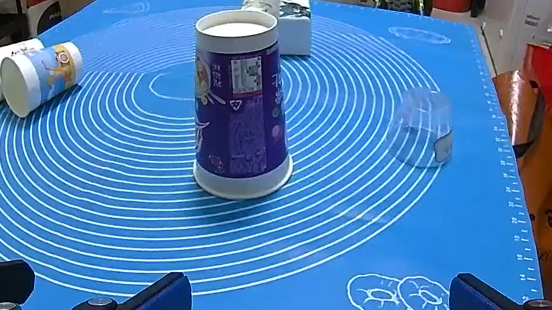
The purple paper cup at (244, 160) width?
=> For the purple paper cup at (244, 160), the width is 0.060 meters.
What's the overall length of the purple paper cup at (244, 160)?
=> Taking its longest dimension, the purple paper cup at (244, 160) measures about 0.135 meters.
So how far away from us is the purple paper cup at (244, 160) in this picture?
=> Measured from the camera, the purple paper cup at (244, 160) is 0.308 meters away.
